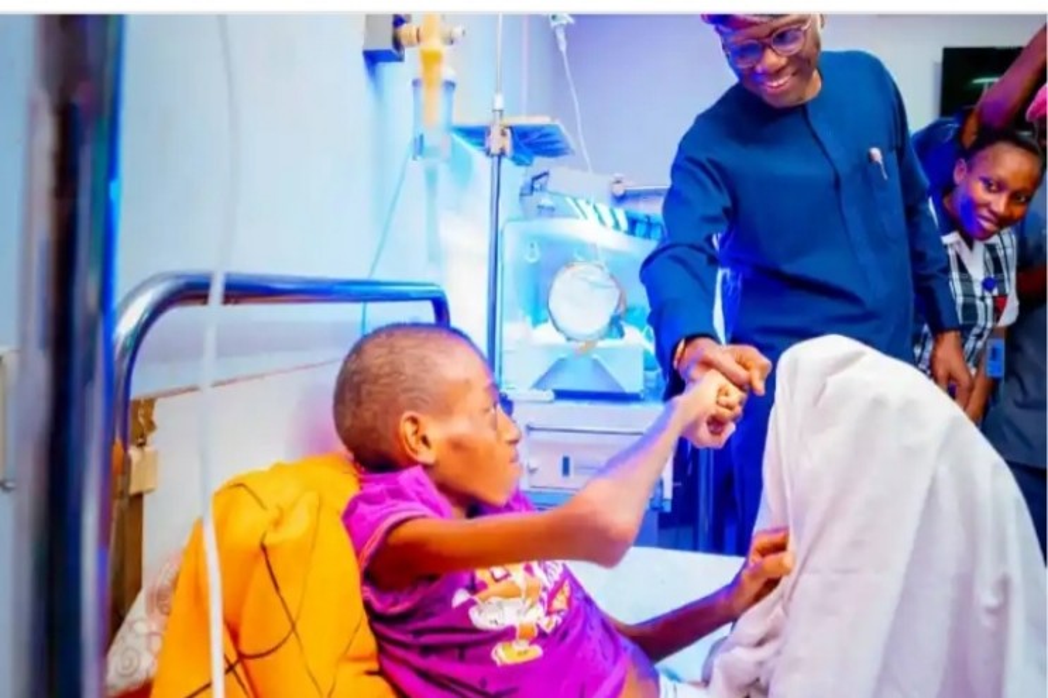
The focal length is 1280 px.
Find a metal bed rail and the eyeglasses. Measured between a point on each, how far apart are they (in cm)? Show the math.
Metal bed rail: pixel (195, 295), depth ≈ 158.4 cm
Eyeglasses: pixel (775, 43), depth ≈ 201.5 cm
Gap in the image plane ≈ 90.2 cm
Depth gap = 201.5 - 158.4 = 43.1 cm
Total distance = √(gap in the image plane² + depth gap²) = √(90.2² + 43.1²) = 100.0 cm
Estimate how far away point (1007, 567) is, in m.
1.572
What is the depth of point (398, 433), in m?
1.764
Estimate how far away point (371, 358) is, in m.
1.808
